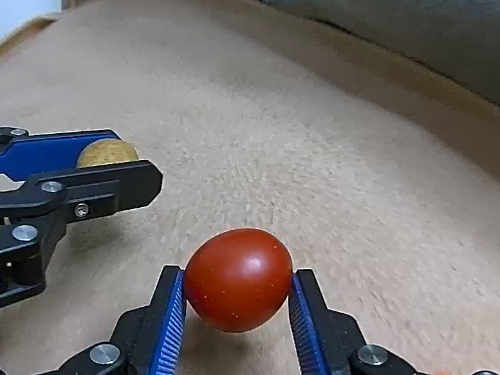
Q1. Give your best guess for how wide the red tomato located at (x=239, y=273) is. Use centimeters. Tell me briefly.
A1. Around 3.1 cm, I'd say.

